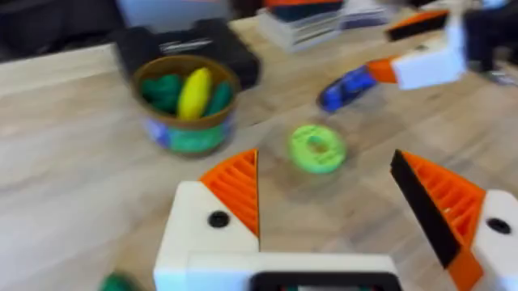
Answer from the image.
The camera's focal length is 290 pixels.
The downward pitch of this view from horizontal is 50 deg.
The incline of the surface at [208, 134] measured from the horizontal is 87 deg.
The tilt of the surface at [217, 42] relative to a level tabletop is 2 deg.
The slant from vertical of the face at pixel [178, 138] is 4 deg.
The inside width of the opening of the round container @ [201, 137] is 127 mm.
